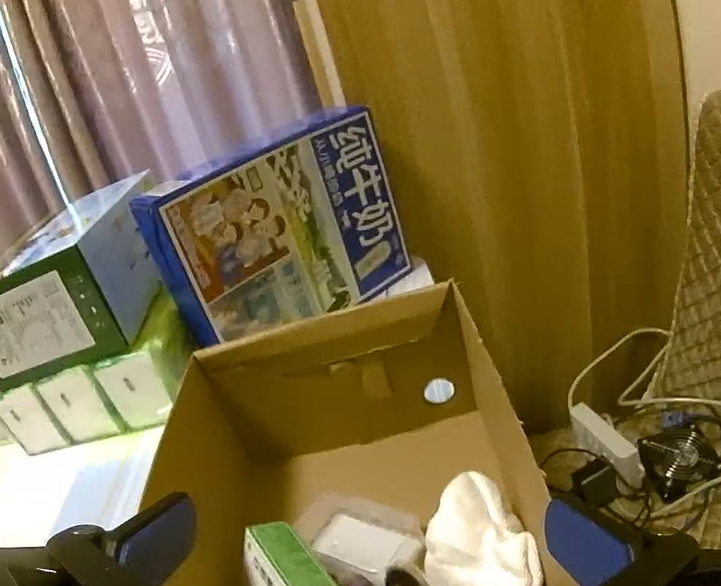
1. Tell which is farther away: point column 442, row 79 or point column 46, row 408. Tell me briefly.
point column 442, row 79
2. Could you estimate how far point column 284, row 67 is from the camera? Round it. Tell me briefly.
It's 1.37 m away.
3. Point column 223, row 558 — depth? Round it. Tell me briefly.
That's 0.34 m.
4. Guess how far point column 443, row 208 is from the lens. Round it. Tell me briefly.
Around 0.73 m.
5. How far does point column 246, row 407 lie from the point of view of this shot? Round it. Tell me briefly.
About 0.43 m from the camera.
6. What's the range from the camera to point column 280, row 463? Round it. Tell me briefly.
It's about 0.46 m away.
